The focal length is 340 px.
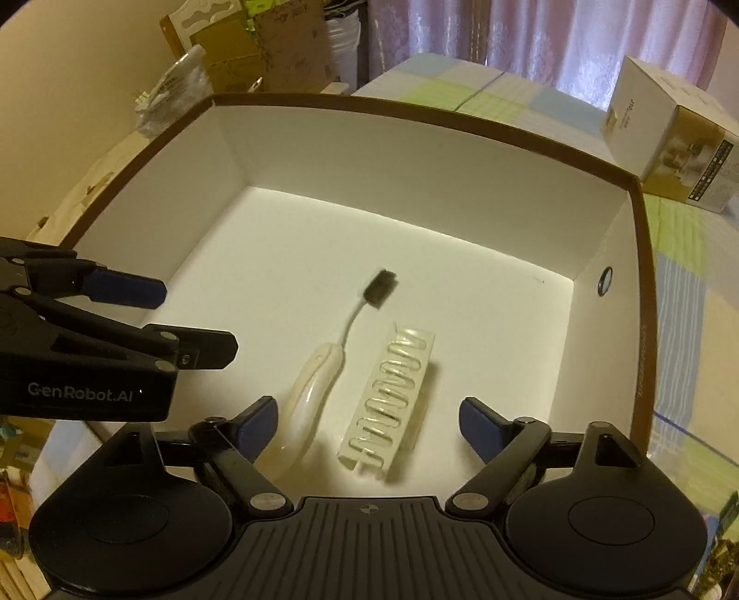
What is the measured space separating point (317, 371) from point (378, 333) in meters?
0.052

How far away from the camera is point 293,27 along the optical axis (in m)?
0.792

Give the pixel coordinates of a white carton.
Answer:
(670,139)

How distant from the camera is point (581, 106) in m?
0.387

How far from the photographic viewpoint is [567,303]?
9.61 inches

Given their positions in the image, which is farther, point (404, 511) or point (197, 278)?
point (197, 278)

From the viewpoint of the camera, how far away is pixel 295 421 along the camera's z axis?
216 millimetres

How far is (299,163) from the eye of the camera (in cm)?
28.0

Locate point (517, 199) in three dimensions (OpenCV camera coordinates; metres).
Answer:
(0.105, -0.085, 0.215)

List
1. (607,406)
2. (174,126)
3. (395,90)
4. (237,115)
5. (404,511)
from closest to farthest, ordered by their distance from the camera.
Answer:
(404,511)
(607,406)
(174,126)
(237,115)
(395,90)

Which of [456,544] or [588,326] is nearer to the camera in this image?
[456,544]

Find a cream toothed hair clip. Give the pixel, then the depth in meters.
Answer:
(393, 406), 0.182 meters

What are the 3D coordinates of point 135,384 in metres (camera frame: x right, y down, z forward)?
(-0.063, 0.017, 0.078)

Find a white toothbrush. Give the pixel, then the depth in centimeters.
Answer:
(324,365), 23.1 centimeters

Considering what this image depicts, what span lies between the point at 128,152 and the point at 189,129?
1.217 meters

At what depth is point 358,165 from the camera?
25.5 cm

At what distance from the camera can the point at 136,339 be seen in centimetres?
9.7

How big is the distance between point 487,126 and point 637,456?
19.4 centimetres

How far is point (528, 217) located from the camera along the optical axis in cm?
22.4

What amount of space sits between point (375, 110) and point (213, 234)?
200 mm
